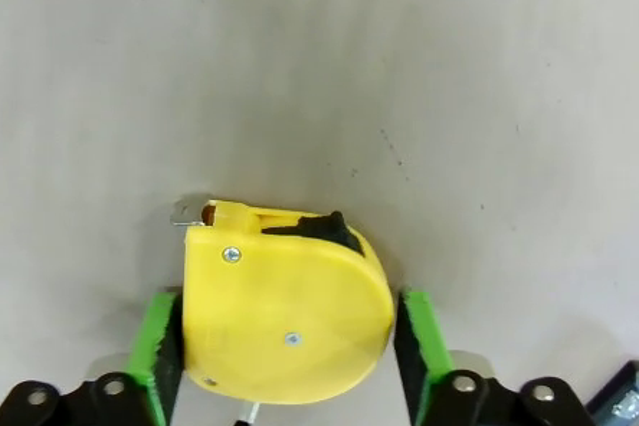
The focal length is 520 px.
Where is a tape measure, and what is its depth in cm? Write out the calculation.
Position in the image: (285, 320)
Endpoints: (183, 294), (393, 320)
Size in the image = sqrt((393 - 183)**2 + (320 - 294)**2) = 212 px
Real size ~ 5.2 cm
Distance from the camera = focal length * real size / size in the image = 520 * 5.2 / 212 = 12.8 cm
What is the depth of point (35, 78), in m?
0.127
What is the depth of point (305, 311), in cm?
12.2
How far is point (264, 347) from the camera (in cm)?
12.6
